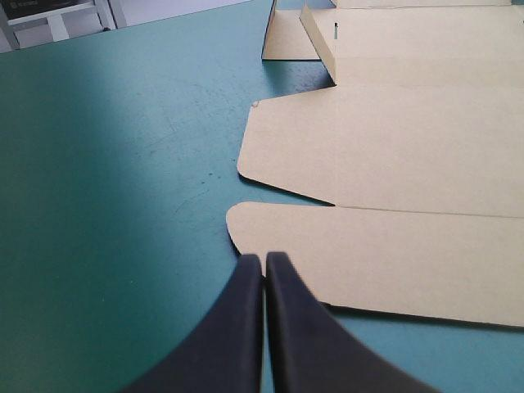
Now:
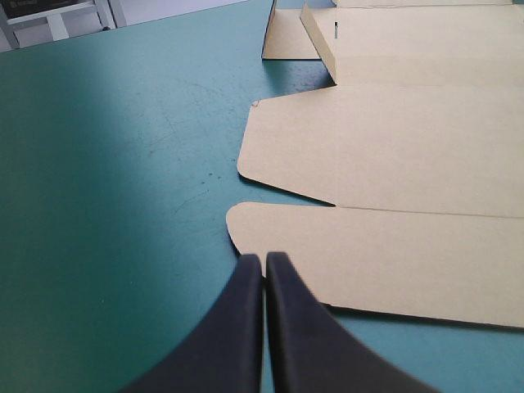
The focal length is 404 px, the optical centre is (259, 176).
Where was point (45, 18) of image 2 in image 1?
[45, 19]
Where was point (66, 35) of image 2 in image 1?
[66, 36]
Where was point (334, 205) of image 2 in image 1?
[334, 205]
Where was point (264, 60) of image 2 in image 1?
[263, 60]
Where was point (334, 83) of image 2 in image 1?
[334, 84]
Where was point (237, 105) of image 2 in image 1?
[237, 105]
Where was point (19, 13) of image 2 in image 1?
[19, 14]
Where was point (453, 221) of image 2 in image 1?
[453, 221]
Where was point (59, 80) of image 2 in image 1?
[59, 80]
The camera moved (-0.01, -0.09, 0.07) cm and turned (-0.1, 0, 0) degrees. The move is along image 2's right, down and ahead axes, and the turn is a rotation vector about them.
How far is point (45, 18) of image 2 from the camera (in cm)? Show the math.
Match in image 1: (45, 19)
Lens distortion: small
Corrected for the turn = (45, 19) rotated by (0.1, 0, 0) degrees = (45, 18)
Disparity in x = 45 − 45 = 0 px, too small to triangulate
Depth ≈ 269.4 cm
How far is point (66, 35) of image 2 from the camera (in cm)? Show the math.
Match in image 1: (66, 36)
Lens distortion: small
Corrected for the turn = (66, 36) rotated by (0.1, 0, 0) degrees = (66, 35)
Disparity in x = 66 − 66 = 0 px, too small to triangulate
Depth ≈ 239.7 cm
